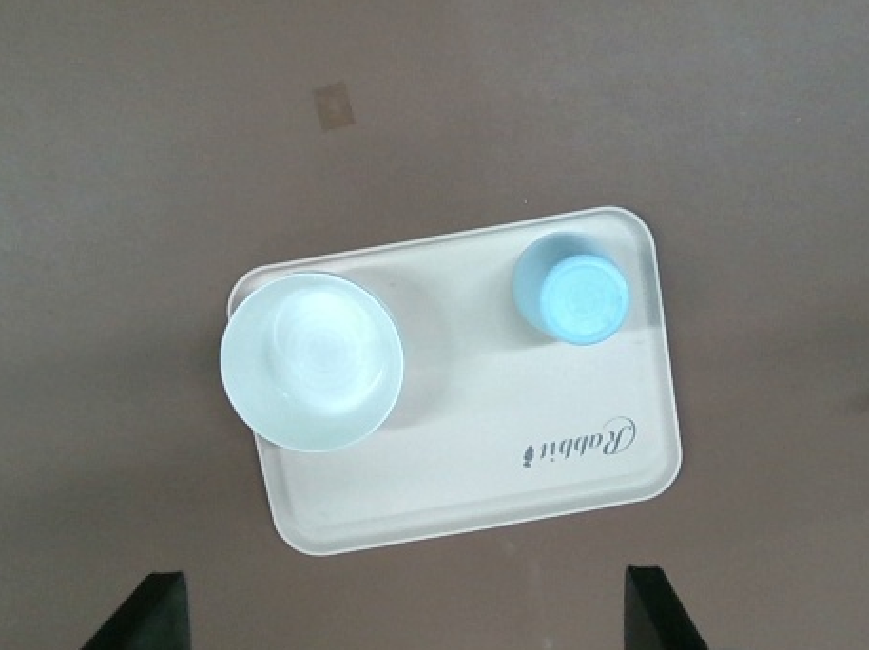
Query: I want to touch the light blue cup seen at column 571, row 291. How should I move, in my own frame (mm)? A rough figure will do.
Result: right by 78 mm, up by 46 mm, forward by 282 mm
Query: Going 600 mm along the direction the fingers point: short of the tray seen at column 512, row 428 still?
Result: nope
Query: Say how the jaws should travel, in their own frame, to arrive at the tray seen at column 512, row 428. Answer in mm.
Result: right by 51 mm, down by 63 mm, forward by 380 mm
